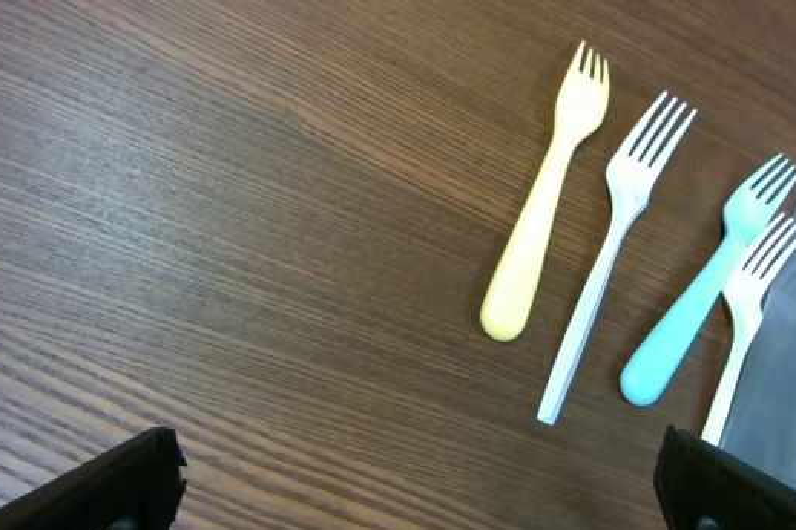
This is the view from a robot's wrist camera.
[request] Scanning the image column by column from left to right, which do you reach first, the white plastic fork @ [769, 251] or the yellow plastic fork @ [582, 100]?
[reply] The yellow plastic fork
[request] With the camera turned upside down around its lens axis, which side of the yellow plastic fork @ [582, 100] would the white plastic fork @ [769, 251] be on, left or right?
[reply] Left
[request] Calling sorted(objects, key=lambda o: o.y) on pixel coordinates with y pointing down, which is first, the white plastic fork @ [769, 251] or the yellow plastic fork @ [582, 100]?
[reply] The yellow plastic fork
